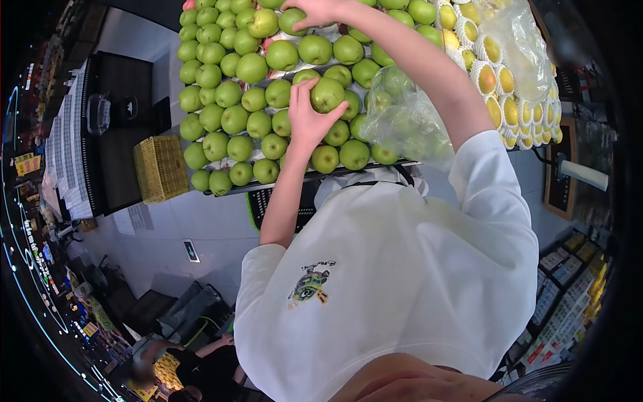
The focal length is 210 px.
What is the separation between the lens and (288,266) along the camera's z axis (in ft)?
1.007

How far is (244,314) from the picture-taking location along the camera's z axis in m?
0.250

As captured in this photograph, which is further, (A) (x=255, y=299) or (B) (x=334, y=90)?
(B) (x=334, y=90)

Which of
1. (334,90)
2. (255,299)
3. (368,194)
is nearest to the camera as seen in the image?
(255,299)

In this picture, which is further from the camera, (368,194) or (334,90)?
(368,194)

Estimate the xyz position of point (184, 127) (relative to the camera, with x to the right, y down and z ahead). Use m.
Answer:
(-0.391, -0.189, 0.530)

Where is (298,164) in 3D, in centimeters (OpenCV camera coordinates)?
(-2.5, -4.9, 40.7)

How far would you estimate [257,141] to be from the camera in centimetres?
59.5

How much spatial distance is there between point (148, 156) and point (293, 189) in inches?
66.95

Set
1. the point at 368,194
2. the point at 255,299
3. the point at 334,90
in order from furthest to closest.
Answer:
1. the point at 368,194
2. the point at 334,90
3. the point at 255,299

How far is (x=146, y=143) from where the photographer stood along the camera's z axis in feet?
4.389

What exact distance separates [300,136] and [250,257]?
0.265 m

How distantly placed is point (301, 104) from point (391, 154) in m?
0.263

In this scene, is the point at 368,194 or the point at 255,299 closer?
the point at 255,299

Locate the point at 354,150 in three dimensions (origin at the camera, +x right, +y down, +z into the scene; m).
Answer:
(0.108, -0.097, 0.499)

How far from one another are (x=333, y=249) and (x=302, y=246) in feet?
0.177

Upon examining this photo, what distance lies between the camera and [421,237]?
8.90 inches

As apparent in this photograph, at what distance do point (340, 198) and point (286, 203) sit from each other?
4.53 inches

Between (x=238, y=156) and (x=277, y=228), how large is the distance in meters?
0.243

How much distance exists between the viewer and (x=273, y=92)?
1.556 feet

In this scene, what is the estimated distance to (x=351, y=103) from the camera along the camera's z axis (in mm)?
455

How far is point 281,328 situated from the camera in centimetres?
21.5

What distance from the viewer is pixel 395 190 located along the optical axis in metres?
0.408
